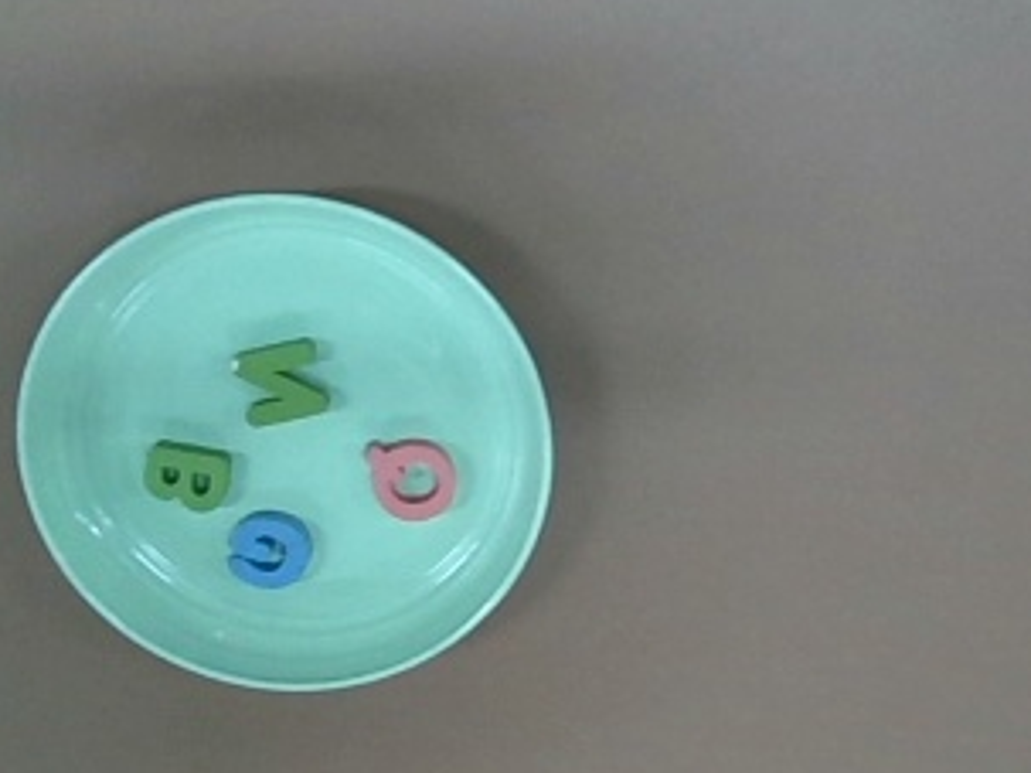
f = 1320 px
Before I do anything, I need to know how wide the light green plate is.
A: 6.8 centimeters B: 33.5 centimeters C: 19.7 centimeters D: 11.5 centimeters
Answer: C
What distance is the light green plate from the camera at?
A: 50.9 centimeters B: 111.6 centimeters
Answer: A
